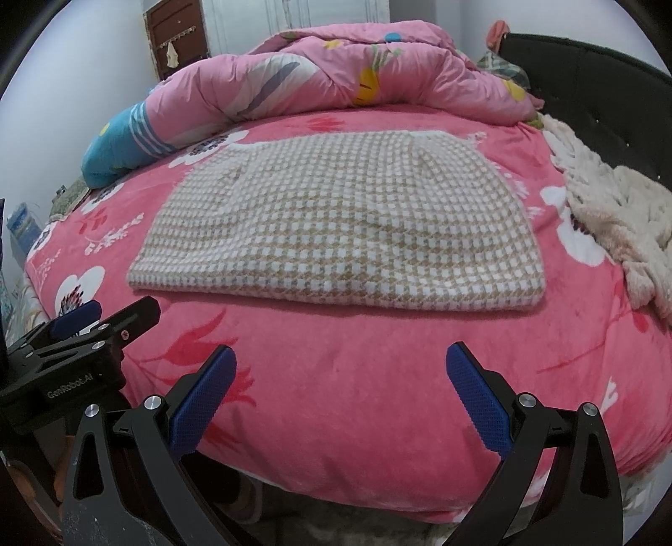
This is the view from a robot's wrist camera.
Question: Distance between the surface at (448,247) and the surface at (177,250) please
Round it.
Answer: 29 centimetres.

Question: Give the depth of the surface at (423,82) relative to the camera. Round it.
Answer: 56 centimetres.

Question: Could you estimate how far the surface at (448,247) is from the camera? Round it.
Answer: 22 centimetres.

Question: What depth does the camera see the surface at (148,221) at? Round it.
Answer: 34 centimetres.

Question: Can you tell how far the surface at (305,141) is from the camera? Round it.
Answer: 32 centimetres.

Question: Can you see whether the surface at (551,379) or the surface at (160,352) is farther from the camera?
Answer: The surface at (160,352).

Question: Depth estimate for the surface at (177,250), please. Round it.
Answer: 26 centimetres.

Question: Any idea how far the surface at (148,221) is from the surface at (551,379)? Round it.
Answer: 55 centimetres.

